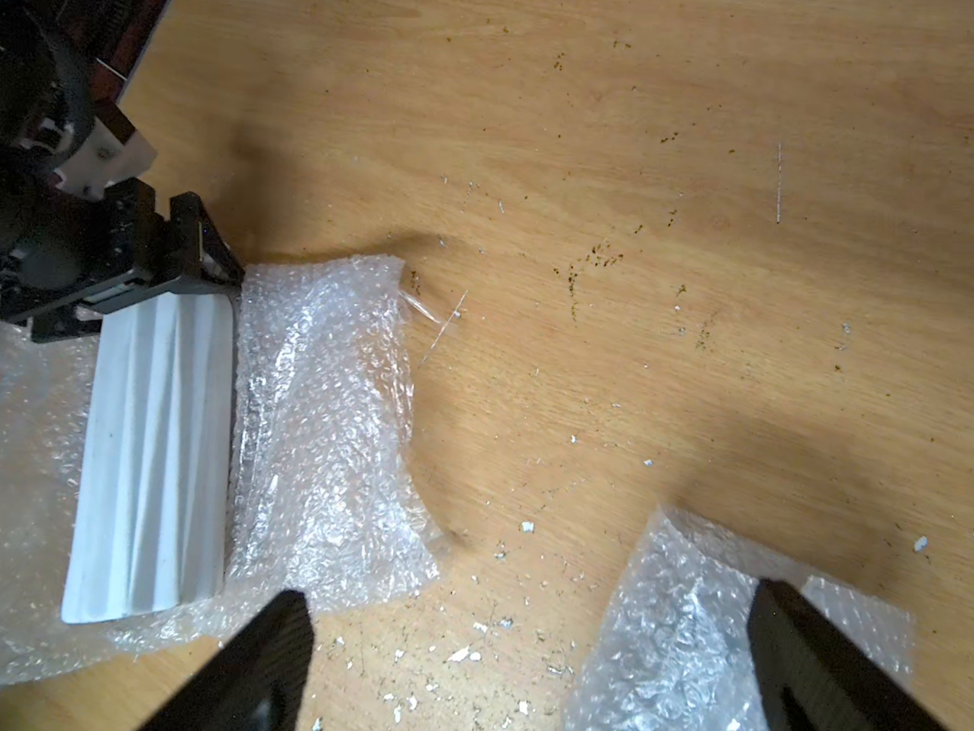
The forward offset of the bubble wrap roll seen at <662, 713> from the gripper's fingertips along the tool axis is 50 millimeters.
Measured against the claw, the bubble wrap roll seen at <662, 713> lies right.
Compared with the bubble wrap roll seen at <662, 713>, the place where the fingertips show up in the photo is higher.
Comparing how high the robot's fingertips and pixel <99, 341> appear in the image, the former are lower.
